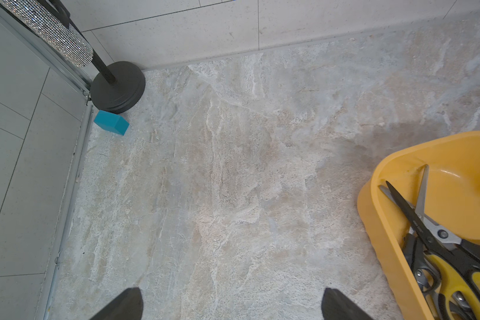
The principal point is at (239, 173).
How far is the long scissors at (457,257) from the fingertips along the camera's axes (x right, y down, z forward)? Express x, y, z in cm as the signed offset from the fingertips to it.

(25.3, 2.8, 12.5)

